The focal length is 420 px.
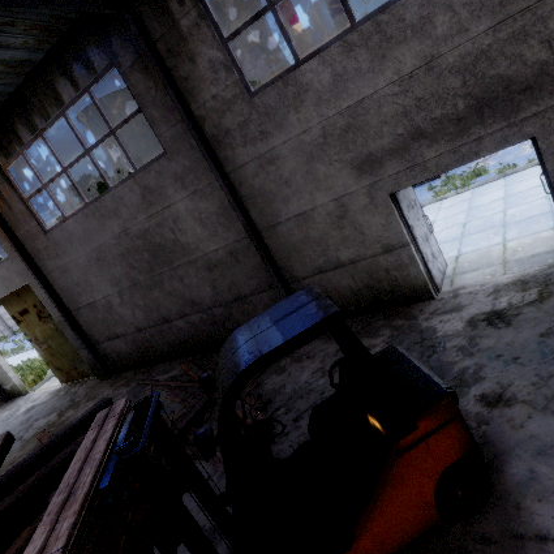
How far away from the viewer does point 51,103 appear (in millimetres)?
9798

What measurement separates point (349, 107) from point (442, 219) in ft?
20.7

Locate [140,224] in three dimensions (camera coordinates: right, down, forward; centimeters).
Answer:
(-331, -130, 1039)

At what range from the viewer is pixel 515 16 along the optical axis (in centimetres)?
519

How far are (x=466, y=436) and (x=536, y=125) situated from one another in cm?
461

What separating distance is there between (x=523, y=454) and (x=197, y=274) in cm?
782

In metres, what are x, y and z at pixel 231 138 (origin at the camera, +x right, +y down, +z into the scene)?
(-0.87, -2.71, 8.08)

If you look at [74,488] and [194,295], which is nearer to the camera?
[74,488]

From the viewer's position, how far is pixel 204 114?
8.10 meters

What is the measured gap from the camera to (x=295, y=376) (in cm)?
793

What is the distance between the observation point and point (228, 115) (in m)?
7.87

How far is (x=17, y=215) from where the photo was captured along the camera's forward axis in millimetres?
12504

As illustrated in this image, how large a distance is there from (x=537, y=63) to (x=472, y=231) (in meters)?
5.10

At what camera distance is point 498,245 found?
8.54m

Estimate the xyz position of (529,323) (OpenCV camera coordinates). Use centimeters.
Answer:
(359, 66, 572)

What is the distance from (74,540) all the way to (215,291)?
728 cm

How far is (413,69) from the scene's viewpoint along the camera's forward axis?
606 centimetres

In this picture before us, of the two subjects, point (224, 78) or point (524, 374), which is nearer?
point (524, 374)

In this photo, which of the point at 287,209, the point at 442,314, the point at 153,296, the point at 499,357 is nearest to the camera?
the point at 499,357

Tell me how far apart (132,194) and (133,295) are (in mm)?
3079

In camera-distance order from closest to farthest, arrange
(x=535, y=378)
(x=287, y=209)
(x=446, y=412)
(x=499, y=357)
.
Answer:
(x=446, y=412) < (x=535, y=378) < (x=499, y=357) < (x=287, y=209)

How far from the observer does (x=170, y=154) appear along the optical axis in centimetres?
894

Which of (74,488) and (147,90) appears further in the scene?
(147,90)
